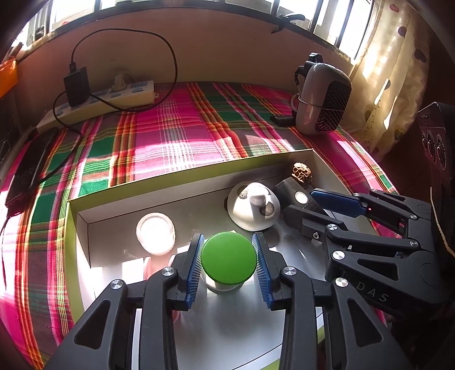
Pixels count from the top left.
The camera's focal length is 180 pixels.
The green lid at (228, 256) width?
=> 3.2 centimeters
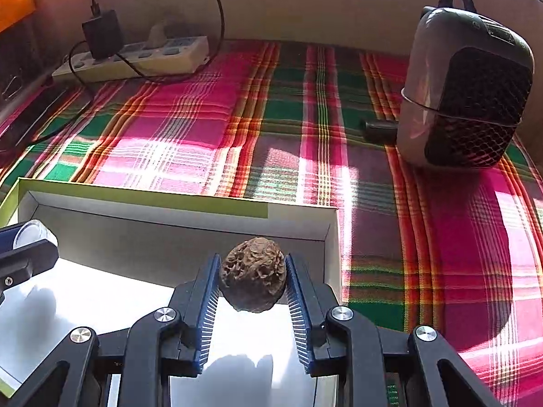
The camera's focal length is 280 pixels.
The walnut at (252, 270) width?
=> 2.5 centimeters
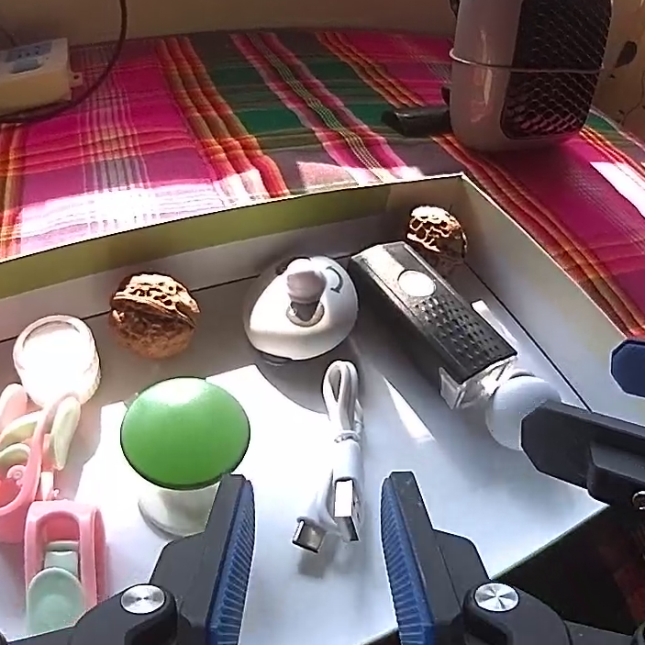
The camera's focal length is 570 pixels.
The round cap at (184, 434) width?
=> 3.3 centimeters
